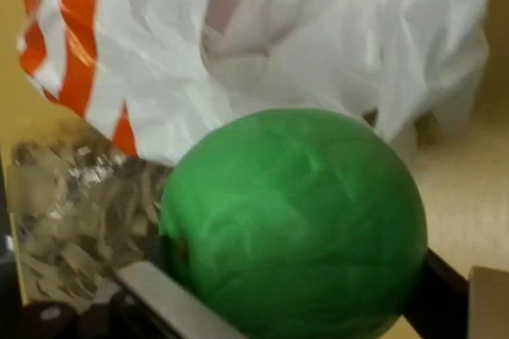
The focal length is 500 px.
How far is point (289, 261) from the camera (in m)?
0.12
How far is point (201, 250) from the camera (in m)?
0.13
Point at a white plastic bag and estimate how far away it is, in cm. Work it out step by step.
Pixel: (186, 34)
Edge pixels: (21, 53), (486, 53)
Size in the image = 486 - 21 = 465 px
True size: about 27.1 cm
Depth = focal length * true size / size in the image = 500 * 27.1 / 465 = 29.1 cm
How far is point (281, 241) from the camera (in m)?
0.12
